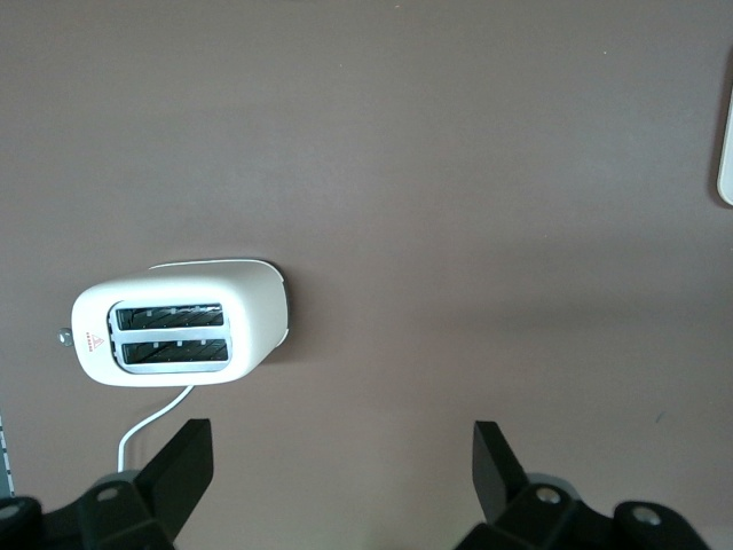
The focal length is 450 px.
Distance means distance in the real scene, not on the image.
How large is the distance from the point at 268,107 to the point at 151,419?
51.2cm

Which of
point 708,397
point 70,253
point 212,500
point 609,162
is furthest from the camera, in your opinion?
point 212,500

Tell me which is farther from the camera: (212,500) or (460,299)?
(212,500)

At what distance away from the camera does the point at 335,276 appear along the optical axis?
0.643 meters

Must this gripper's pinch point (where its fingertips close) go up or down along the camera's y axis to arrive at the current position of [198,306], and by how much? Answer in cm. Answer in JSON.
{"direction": "up", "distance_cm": 2.9}

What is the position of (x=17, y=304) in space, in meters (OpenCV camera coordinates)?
(-0.552, 0.038, 0.689)

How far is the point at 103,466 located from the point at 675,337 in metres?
0.902

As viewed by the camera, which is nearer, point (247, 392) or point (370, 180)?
point (370, 180)

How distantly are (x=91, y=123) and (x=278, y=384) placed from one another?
18.45 inches

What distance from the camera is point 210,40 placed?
23.77 inches

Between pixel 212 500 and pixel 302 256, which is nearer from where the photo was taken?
pixel 302 256

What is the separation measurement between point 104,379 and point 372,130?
46.5cm

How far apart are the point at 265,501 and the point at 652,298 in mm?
659

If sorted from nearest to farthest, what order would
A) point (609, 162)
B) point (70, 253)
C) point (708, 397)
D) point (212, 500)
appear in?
point (609, 162)
point (708, 397)
point (70, 253)
point (212, 500)

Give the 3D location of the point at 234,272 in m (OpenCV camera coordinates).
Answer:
(-0.172, -0.010, 0.560)

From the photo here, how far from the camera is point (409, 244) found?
627mm

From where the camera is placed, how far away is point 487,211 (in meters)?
0.612

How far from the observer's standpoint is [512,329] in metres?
0.635

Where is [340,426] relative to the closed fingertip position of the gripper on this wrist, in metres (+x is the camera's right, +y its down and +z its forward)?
(-0.035, 0.163, 0.515)

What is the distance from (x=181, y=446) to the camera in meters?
0.130

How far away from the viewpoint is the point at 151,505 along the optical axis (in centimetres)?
11.3

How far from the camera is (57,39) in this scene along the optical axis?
61.9 cm

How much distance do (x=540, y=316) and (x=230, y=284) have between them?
1.382 feet

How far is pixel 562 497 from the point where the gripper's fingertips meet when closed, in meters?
0.084

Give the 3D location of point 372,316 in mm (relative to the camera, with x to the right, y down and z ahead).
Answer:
(4, 54, 648)

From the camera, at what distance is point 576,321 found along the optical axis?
2.054ft

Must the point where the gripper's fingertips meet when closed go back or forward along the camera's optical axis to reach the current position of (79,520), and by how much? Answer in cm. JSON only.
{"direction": "back", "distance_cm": 6.6}
